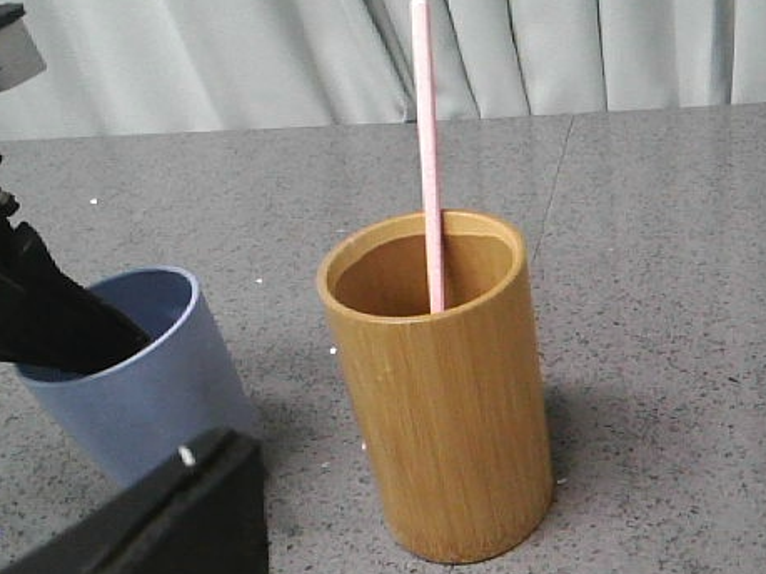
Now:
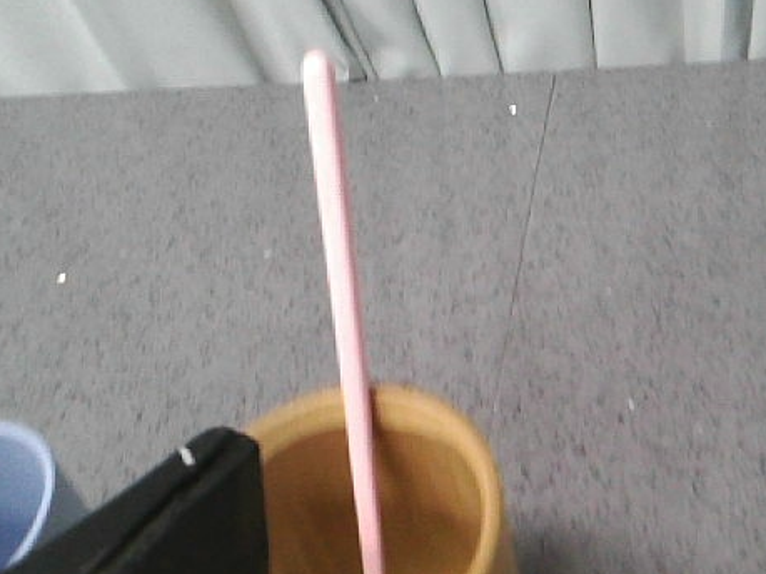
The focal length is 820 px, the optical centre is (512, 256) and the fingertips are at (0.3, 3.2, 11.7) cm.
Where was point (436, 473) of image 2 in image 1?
[479, 267]
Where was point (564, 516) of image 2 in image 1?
[570, 377]
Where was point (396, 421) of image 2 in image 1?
[456, 227]
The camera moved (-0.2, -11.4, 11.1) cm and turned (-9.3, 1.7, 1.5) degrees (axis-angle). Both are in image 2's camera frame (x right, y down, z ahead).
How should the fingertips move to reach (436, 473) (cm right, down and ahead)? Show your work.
In image 1: (479, 267)
Lens distortion: small
Without the rotation = (479, 267) rotated by (9.3, -1.7, -1.5) degrees = (453, 134)
Disparity in y = 134 - 473 = -339 px
Pixels from centre = 134 - 256 = -122 px
Depth = (focal length × move down - pixels from centre × move ahead) / disparity = (820 × (-11.4) - (-122) × 11.1) / (-339) = (-9348 - (-1354.2)) / (-339) = -7993.8 / (-339) = 23.6 cm
Right of the camera = (x - centre x) × depth / focal length = (436 - 512) × 23.6 / 820 = -2.2 cm
Down from the camera = (y - centre y) × depth / focal length = (473 - 256) × 23.6 / 820 = 6.2 cm
From the fingertips = (right, down, depth) - fingertips = (-2.2, 6.2, 23.6) - (0.3, 3.2, 11.7) = (-2.5, 3.0, 11.9) cm
Between the fingers? no
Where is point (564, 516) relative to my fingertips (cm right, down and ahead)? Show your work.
In image 1: (570, 377)
Lens distortion: small
Without the rotation = (570, 377) rotated by (9.3, -1.7, -1.5) degrees = (546, 242)
Disparity in y = 242 - 516 = -274 px
Pixels from centre = 242 - 256 = -14 px
Depth = (focal length × move down - pixels from centre × move ahead) / disparity = (820 × (-11.4) - (-14) × 11.1) / (-274) = (-9348 - (-155.4)) / (-274) = -9192.6 / (-274) = 33.5 cm
Right of the camera = (x - centre x) × depth / focal length = (564 - 512) × 33.5 / 820 = 2.1 cm
Down from the camera = (y - centre y) × depth / focal length = (516 - 256) × 33.5 / 820 = 10.6 cm
From the fingertips = (right, down, depth) - fingertips = (2.1, 10.6, 33.5) - (0.3, 3.2, 11.7) = (1.8, 7.4, 21.8) cm
Between the fingers? no
